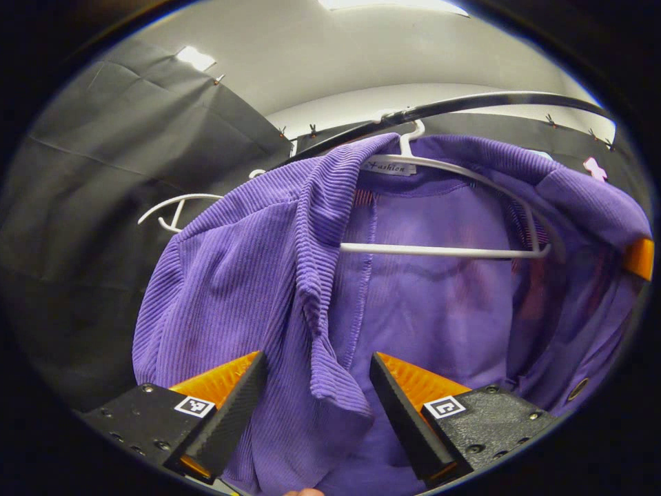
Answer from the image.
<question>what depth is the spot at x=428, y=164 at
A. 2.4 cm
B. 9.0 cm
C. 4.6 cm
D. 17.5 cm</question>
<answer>D. 17.5 cm</answer>
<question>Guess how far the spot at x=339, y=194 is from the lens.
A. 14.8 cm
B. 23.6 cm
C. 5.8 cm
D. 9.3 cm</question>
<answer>A. 14.8 cm</answer>
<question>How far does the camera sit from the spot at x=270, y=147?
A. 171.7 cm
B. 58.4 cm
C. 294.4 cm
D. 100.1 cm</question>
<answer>D. 100.1 cm</answer>
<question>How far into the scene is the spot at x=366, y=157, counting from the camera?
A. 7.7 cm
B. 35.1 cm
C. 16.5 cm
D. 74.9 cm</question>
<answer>C. 16.5 cm</answer>
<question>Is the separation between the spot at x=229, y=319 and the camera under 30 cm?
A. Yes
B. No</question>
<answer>A. Yes</answer>
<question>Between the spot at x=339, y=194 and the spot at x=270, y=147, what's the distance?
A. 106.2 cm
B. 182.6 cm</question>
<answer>A. 106.2 cm</answer>
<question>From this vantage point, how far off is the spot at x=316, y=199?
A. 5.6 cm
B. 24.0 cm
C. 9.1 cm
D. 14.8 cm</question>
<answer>D. 14.8 cm</answer>
